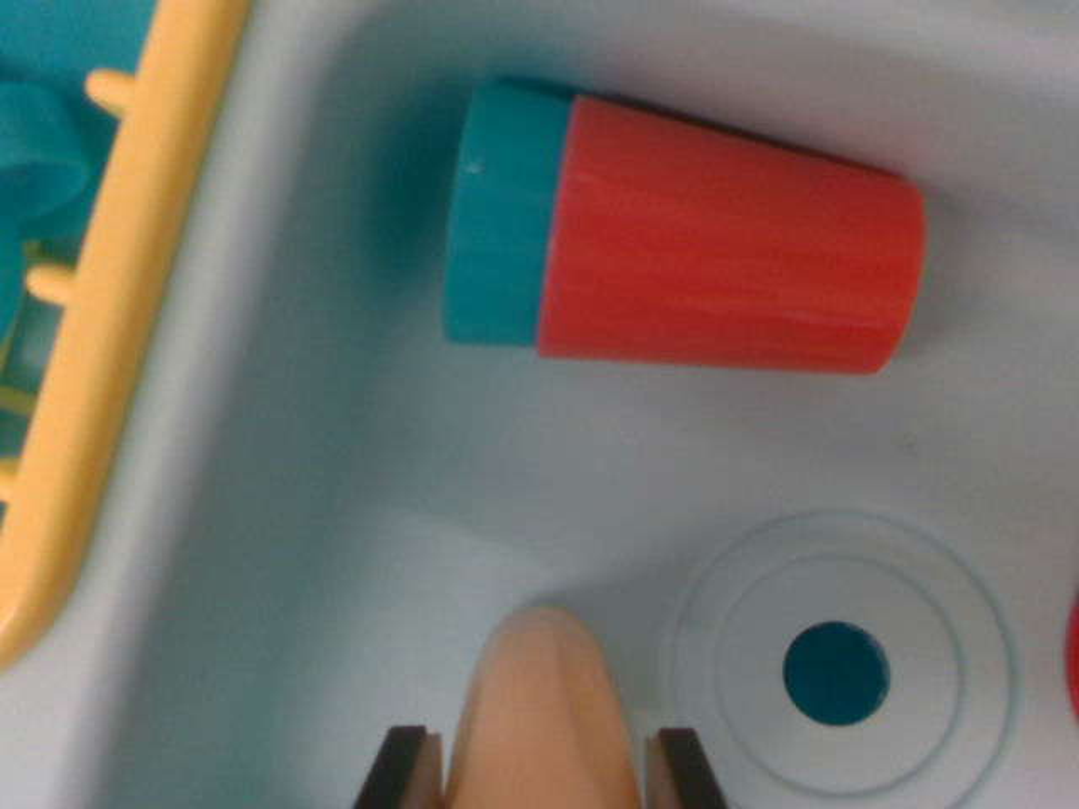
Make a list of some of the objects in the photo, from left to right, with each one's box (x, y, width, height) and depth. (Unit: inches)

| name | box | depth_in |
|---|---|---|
| gray toy sink | [0, 0, 1079, 809] | 6.9 |
| red plastic object | [538, 96, 388, 276] | 5.9 |

